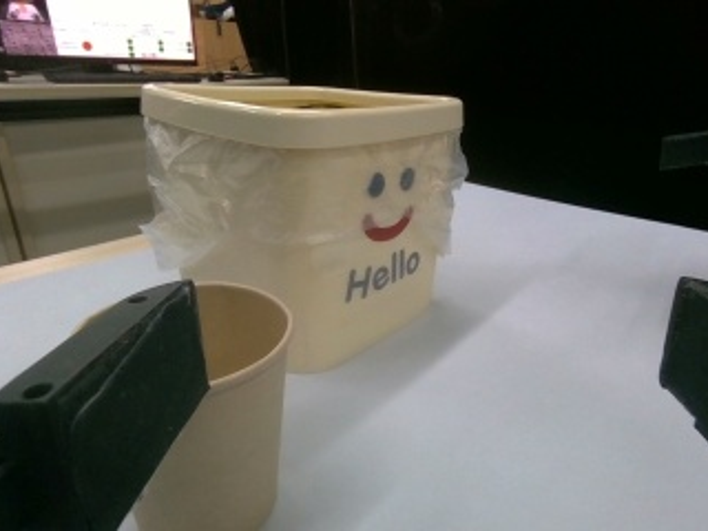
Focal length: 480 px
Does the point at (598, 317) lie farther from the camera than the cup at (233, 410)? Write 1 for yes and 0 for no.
1
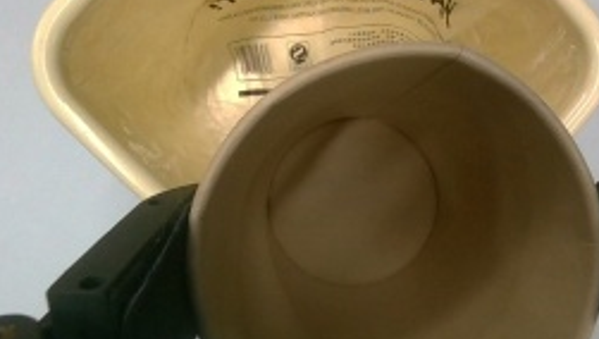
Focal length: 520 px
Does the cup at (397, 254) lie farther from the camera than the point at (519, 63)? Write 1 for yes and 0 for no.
0
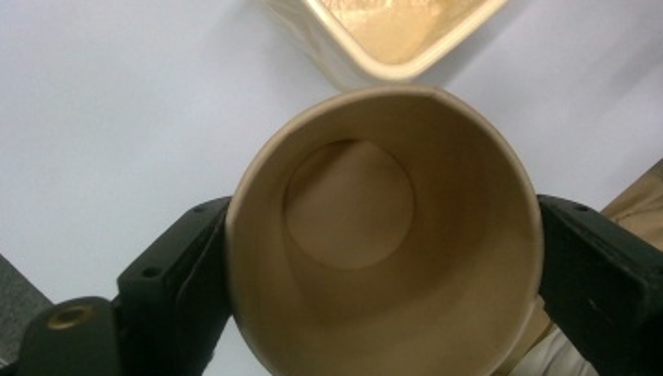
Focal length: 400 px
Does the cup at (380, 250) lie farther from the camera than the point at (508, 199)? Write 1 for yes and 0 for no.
1
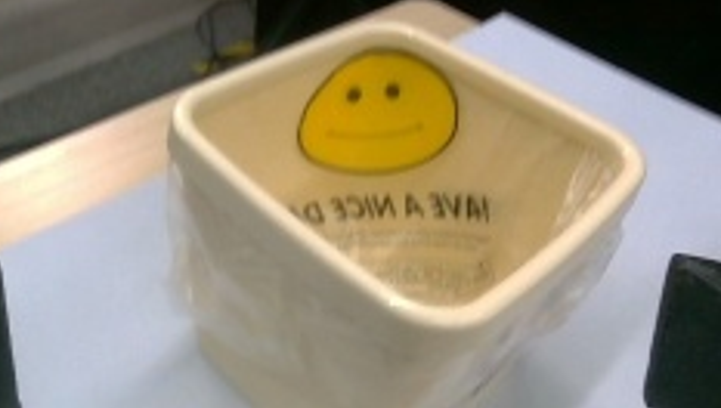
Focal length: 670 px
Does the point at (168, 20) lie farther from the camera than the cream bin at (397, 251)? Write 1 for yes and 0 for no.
1
